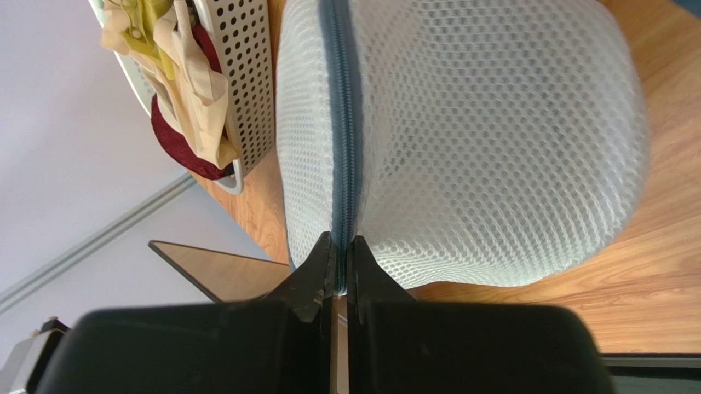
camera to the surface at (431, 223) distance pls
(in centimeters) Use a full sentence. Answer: The z-distance from the camera to the surface at (431, 223) is 15 centimetres.
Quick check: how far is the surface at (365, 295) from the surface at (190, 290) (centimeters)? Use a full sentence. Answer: Going straight from the surface at (365, 295) to the surface at (190, 290) covers 96 centimetres.
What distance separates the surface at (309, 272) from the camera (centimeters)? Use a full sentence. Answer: The surface at (309, 272) sits 9 centimetres from the camera.
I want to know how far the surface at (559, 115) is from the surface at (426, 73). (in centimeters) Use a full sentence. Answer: The vector from the surface at (559, 115) to the surface at (426, 73) has a length of 5 centimetres.
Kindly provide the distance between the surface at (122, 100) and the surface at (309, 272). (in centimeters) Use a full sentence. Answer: Measured point to point, the surface at (122, 100) and the surface at (309, 272) are 71 centimetres apart.
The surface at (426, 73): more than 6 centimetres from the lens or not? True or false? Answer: true
